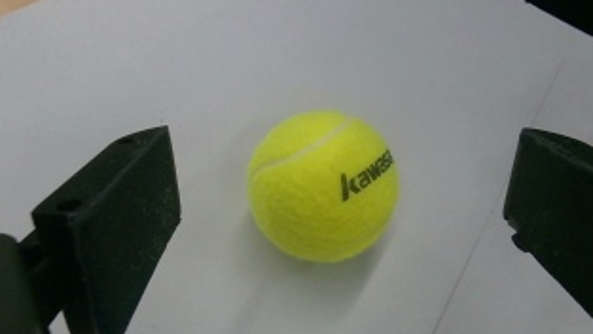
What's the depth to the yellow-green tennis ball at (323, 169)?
15.3 cm
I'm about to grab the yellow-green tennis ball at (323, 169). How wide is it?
6.1 cm
